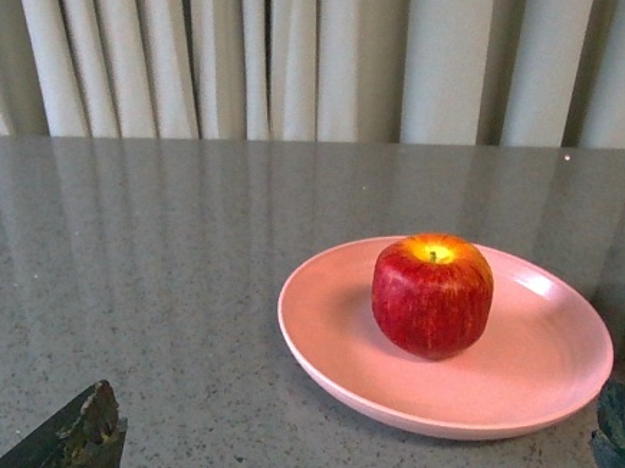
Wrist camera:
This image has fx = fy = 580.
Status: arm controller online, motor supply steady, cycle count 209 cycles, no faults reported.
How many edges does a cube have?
A cube has twelve edges.
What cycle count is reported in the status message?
209 cycles
Could you estimate how far pixel (x=263, y=111) is from the camera (millimetres)? Digits only.
717
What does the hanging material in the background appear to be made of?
It appears to be made of fabric.
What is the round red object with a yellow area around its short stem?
It is an apple.
hey which is further back, pixel (x=364, y=338) or pixel (x=181, y=71)
pixel (x=181, y=71)
More than 700 mm between the camera and the plate at (x=512, y=375)?
no
quick q: pixel (x=451, y=204) farther from cam than pixel (x=145, y=270)?
yes
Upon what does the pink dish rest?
The pink dish rests on a speckled grey surface.
